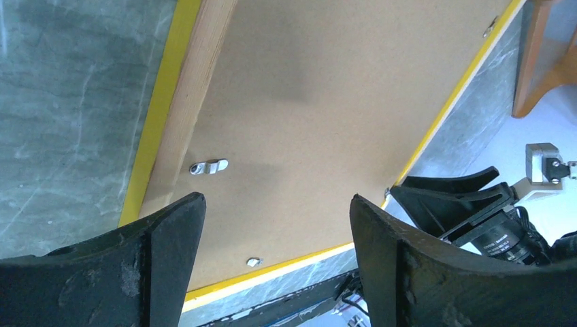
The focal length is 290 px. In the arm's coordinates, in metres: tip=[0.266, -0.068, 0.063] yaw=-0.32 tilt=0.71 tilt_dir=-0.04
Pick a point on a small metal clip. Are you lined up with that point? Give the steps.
Small metal clip: at (207, 167)
Spot straight below the gripper: (222, 148)
Error right in the picture ≈ -0.012 m
Error up in the picture ≈ -0.008 m
Picture right, in the arm's axes = (cos(yaw), sin(yaw)) = (cos(-0.32), sin(-0.32)) = (0.949, -0.315)
Picture up, in the arm's axes = (-sin(yaw), cos(yaw)) = (0.315, 0.949)
Move = error right × picture right + error up × picture up = -0.012 × (0.949, -0.315) + (-0.008) × (0.315, 0.949) = (-0.014, -0.004) m
Goal = tip + move = (0.266, -0.068) + (-0.014, -0.004) = (0.252, -0.072) m
Distance to move = √((-0.014)² + (-0.004)²) = 0.015 m
Lined up (within 0.02 m)? 0.015 < 0.02, so yes
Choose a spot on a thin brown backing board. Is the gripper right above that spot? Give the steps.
Thin brown backing board: at (339, 71)
Spot straight below the gripper: (222, 148)
Error right in the picture ≈ 0.096 m
Error up in the picture ≈ 0.025 m
Picture right, in the arm's axes = (cos(yaw), sin(yaw)) = (cos(-0.32), sin(-0.32)) = (0.949, -0.315)
Picture up, in the arm's axes = (-sin(yaw), cos(yaw)) = (0.315, 0.949)
Move = error right × picture right + error up × picture up = 0.096 × (0.949, -0.315) + 0.025 × (0.315, 0.949) = (0.099, -0.007) m
Goal = tip + move = (0.266, -0.068) + (0.099, -0.007) = (0.365, -0.075) m
Distance to move = √(0.099² + (-0.007)²) = 0.099 m
Lined up (within 0.02 m)? 0.099 ≥ 0.02, so no
